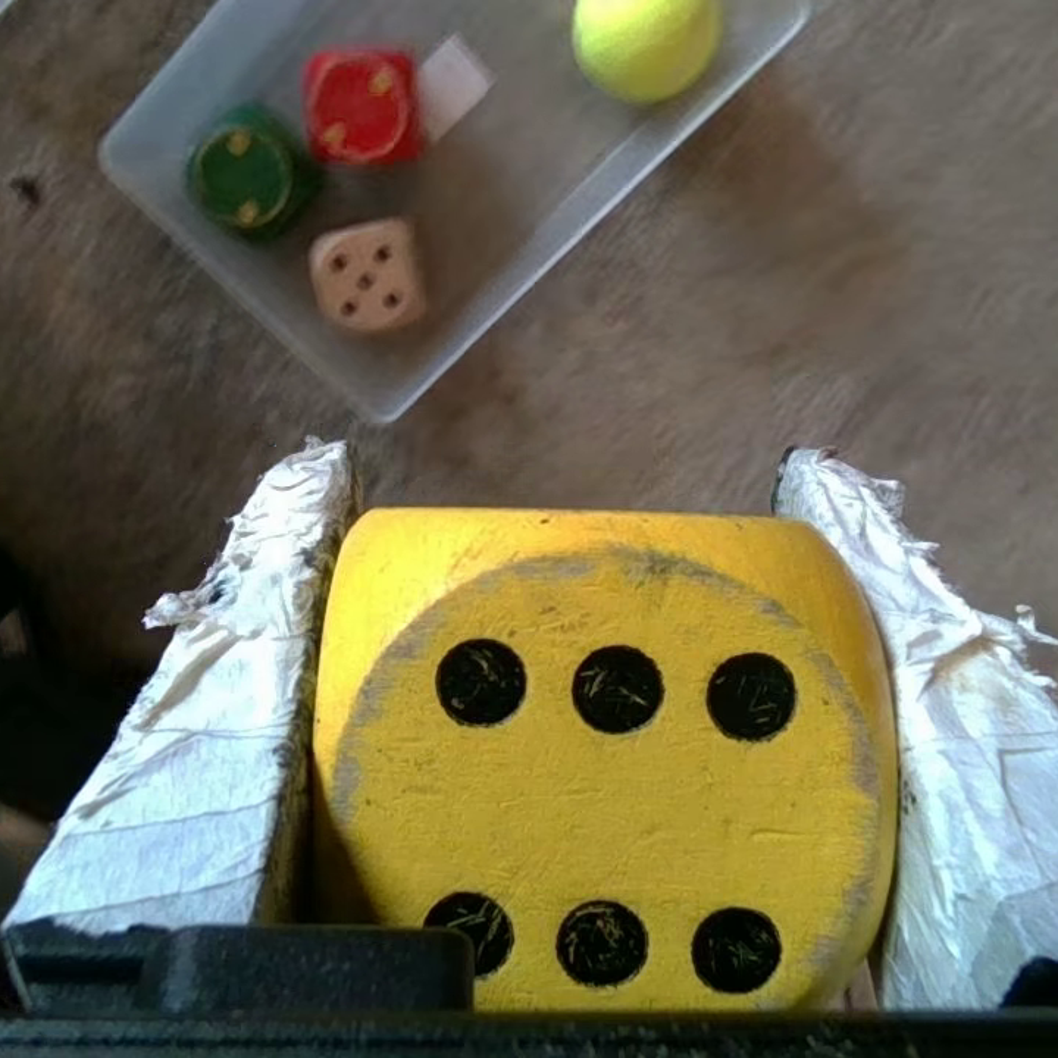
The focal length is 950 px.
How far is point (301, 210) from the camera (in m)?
0.477
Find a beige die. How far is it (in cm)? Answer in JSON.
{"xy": [366, 276], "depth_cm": 47.1}
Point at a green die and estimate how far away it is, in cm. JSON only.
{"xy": [256, 178], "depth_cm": 44.7}
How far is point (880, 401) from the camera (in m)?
0.533
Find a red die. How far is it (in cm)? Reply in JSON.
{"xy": [360, 83], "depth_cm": 43.2}
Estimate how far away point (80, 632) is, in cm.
60.2
